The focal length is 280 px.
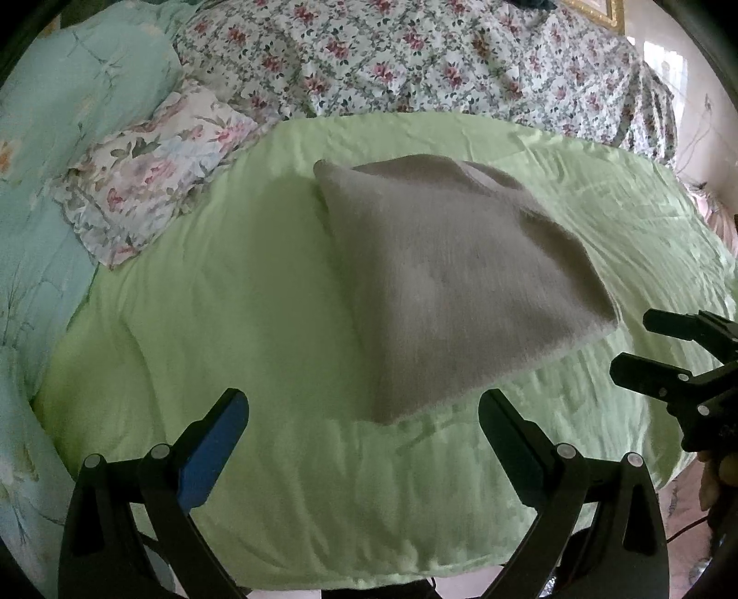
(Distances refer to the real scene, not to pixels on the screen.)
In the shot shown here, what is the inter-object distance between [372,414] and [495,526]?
0.433 ft

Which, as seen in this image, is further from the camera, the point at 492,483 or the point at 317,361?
the point at 317,361

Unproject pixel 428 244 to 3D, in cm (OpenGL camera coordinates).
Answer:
(5.7, 5.8, -24.4)

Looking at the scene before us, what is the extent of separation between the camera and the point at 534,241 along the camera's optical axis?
236 millimetres

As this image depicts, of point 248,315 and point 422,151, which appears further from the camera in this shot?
point 422,151

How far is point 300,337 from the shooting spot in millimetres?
249

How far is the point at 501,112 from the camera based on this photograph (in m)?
0.485

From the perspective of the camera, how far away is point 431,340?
0.209 meters

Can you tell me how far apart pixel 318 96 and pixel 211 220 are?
0.364m

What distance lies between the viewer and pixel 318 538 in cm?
15.1

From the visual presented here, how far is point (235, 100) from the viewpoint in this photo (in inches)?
17.55

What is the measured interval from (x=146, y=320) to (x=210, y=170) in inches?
11.86

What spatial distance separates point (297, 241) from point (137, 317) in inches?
9.00

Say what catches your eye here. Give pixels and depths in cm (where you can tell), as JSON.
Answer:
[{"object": "light green sheet", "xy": [276, 286], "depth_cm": 28.5}, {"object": "pale turquoise flowered quilt", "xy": [74, 92]}, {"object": "floral pillow", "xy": [152, 171], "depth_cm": 32.3}]

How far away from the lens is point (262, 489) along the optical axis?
0.172 meters

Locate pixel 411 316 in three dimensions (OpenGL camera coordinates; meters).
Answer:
(0.036, -0.006, -0.219)

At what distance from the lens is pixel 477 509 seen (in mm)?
154

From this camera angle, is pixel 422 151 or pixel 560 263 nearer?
pixel 560 263
